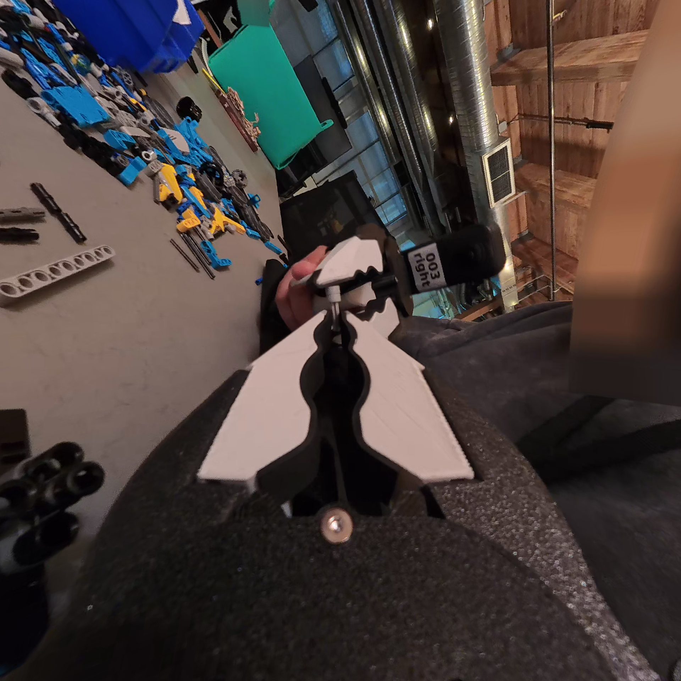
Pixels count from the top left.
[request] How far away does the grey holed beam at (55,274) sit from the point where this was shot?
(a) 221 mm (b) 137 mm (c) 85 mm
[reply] b
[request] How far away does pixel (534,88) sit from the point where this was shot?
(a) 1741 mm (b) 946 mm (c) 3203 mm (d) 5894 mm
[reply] c
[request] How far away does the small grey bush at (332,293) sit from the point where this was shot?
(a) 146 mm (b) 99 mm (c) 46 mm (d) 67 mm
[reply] a
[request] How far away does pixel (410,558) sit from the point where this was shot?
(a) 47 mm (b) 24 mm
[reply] a
